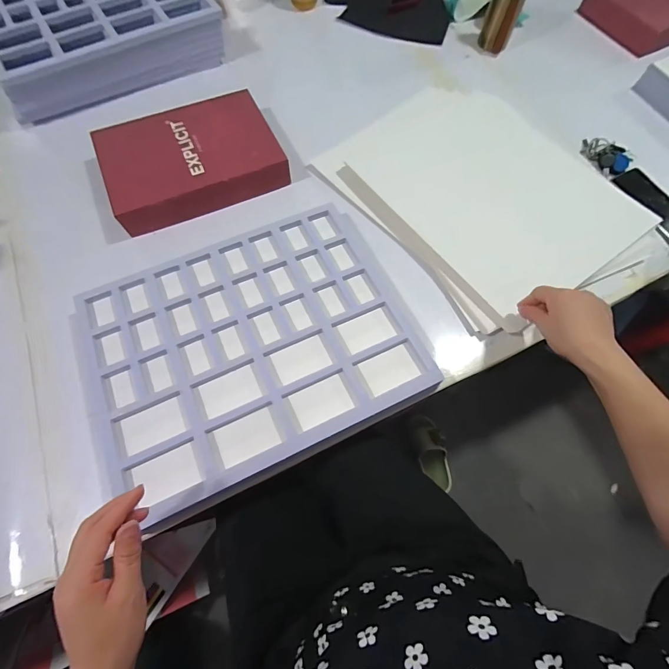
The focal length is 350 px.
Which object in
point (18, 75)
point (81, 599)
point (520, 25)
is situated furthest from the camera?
point (520, 25)

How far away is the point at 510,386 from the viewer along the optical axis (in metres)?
1.182

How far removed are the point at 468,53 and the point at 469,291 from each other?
26.06 inches

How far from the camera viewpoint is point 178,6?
747 millimetres

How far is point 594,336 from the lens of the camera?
39.8cm

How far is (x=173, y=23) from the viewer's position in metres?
0.738

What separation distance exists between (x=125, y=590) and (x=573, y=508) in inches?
49.98

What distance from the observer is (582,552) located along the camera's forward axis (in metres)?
1.048

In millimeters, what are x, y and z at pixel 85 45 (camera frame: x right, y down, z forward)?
(-500, -581, 700)

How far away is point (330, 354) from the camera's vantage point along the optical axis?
49.0 centimetres

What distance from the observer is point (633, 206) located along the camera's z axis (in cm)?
61.5

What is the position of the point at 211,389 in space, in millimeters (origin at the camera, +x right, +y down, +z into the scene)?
(-167, 74, 470)

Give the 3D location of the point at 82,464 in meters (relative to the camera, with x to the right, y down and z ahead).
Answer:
(-0.331, 0.170, 0.457)

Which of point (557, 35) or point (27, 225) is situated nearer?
point (27, 225)

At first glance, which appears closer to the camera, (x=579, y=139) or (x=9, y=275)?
(x=9, y=275)

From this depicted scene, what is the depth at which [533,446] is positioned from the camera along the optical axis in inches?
45.53

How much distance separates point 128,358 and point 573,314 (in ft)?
1.910

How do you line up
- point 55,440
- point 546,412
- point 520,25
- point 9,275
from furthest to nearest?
point 546,412 > point 520,25 > point 9,275 > point 55,440

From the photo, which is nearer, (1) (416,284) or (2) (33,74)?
(1) (416,284)

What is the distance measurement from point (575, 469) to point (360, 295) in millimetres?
1051

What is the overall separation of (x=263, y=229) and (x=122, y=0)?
2.180 feet

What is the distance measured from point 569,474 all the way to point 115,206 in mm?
1403

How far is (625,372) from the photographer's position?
1.222ft
